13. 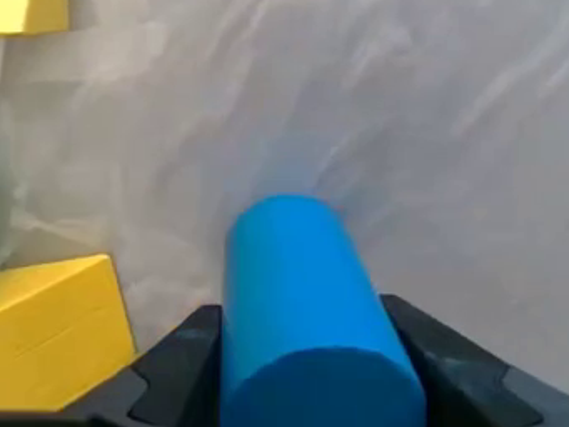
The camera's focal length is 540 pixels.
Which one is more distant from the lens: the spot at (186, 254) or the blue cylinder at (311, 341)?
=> the spot at (186, 254)
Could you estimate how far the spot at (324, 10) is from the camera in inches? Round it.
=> It's roughly 4 inches from the lens.
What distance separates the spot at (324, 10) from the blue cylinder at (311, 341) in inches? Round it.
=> Close to 3 inches.
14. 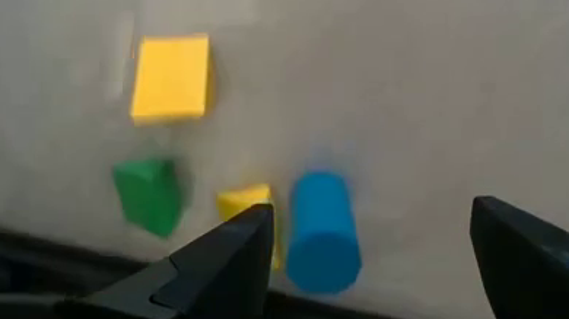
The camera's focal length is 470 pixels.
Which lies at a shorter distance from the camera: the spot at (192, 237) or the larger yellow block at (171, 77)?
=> It looks like the larger yellow block at (171, 77) is nearer.
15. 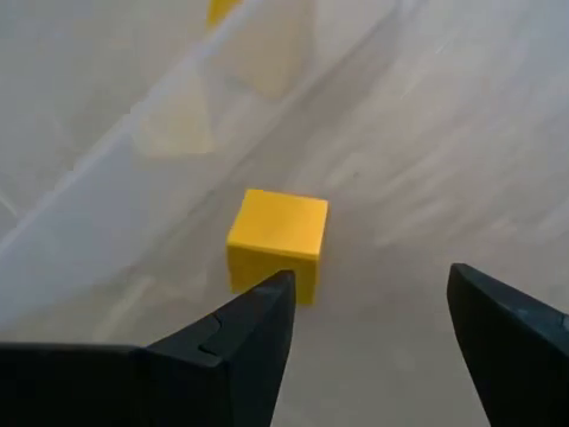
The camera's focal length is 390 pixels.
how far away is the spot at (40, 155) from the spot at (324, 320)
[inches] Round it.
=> ~5 inches
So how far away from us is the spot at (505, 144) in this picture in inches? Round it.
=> The camera is 5 inches from the spot at (505, 144).
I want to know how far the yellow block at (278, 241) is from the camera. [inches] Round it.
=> 5 inches.
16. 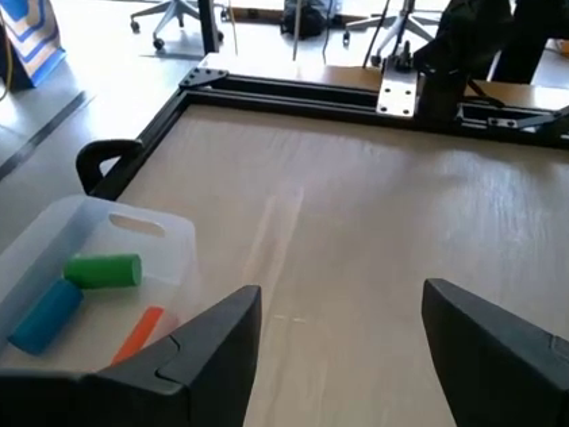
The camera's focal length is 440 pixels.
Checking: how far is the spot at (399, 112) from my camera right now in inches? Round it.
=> The depth is 24 inches.
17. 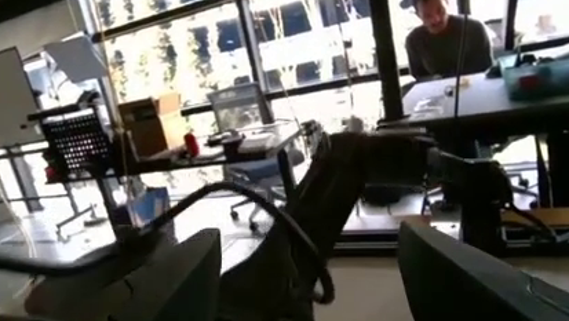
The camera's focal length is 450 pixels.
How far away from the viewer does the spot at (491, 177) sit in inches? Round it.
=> Approximately 25 inches.
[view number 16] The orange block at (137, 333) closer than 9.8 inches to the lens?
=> No
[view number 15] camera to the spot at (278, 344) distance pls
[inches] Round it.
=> I'd estimate 3 inches.
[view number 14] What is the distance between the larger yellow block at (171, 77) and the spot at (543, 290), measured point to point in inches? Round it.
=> It comes to 7 inches.
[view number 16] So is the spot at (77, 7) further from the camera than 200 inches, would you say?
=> No
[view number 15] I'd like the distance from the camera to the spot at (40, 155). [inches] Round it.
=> About 6 inches from the camera.
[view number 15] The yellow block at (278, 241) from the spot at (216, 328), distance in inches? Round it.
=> About 2 inches apart.
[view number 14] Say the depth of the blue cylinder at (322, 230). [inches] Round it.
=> 7 inches.
